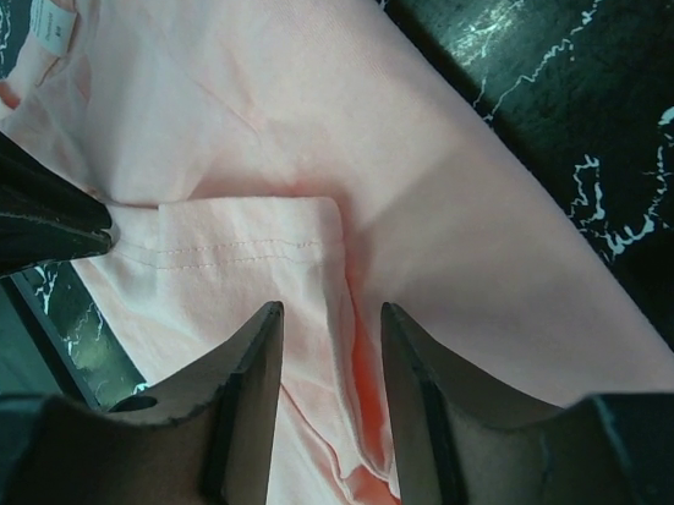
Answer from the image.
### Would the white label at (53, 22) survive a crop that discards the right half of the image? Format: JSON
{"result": "yes"}

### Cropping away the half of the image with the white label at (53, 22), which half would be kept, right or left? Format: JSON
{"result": "right"}

